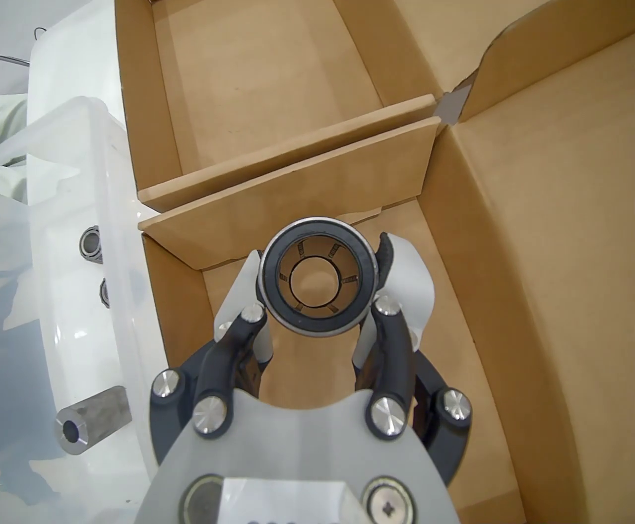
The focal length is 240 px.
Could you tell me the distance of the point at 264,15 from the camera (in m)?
0.239

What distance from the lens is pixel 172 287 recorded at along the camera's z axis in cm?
16.8

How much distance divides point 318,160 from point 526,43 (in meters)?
0.109

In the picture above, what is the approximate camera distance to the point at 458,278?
17.7cm

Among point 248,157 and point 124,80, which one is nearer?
point 248,157

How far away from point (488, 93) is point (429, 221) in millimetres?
97

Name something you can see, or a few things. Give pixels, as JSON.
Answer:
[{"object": "bearing", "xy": [368, 276]}]

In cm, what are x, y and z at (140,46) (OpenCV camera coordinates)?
(-16.6, -20.3, 21.5)

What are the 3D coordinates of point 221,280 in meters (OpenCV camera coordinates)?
(-0.080, 0.024, 0.213)

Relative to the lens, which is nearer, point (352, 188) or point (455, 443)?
point (455, 443)

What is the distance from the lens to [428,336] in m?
0.186

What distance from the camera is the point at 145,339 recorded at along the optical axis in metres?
0.128

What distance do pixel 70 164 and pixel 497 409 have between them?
15.71 inches

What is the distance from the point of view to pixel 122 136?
0.160 metres

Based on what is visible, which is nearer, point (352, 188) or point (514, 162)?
point (514, 162)

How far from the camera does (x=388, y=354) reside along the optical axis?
0.238 ft

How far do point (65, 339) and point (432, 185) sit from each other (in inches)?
14.82

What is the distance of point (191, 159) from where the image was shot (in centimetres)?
22.9
